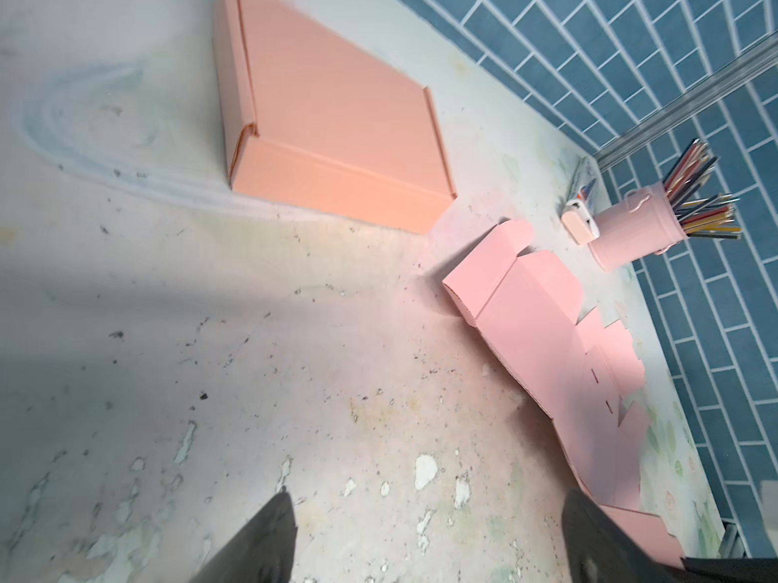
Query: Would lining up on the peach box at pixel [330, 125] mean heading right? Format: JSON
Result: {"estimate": false}
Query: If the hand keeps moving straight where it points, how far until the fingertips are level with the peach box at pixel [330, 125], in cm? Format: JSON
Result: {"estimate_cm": 16.6}
